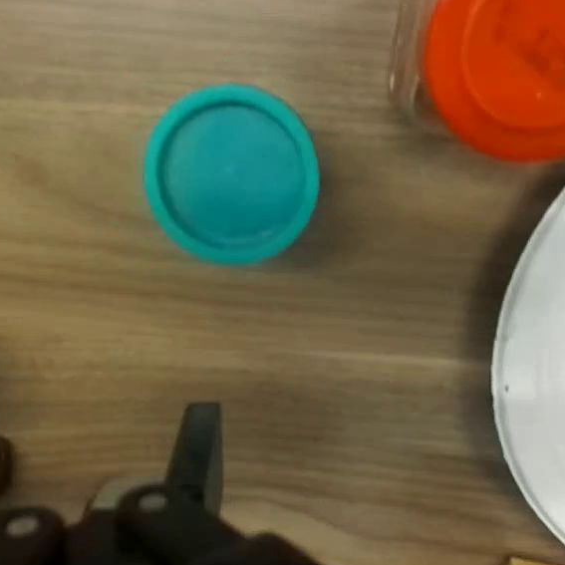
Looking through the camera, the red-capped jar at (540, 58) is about 14 centimetres away.
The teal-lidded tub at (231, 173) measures 5 centimetres across.
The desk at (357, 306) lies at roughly 28 centimetres from the camera.
